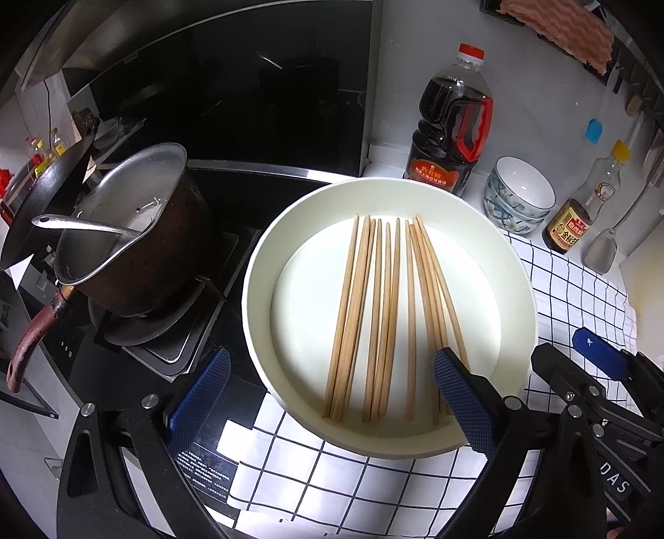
Query: Determine whether the round white dish at (525, 286) is positioned farther from the camera than the spot at (396, 203). Return JSON.
Result: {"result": false}
Query: Camera-to-spot at (250, 112) range in cm? A rough figure will do. Return JSON.
Result: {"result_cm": 33}
Query: Is the camera more than 12 centimeters away from the spot at (444, 81)? Return JSON.
Result: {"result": true}
Query: Any idea how far the spot at (252, 354) is from the spot at (250, 112) in cm? A rough figure will do. Return JSON.
Result: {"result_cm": 36}
Query: depth from camera for the spot at (404, 334)
In cm, please. A rough figure will do. Return JSON.
Result: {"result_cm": 25}
Query: Quick one: depth of the ladle at (129, 232) in cm? A rough figure will do. Return JSON.
Result: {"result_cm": 22}
Query: Which one's nearer, the spot at (476, 297) or the spot at (252, 354)? Return JSON.
Result: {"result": "spot at (252, 354)"}
Query: Tell me the distance between the round white dish at (525, 286) and the spot at (476, 297). In cm, please. A rough figure will do. Return JSON.
Result: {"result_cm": 6}
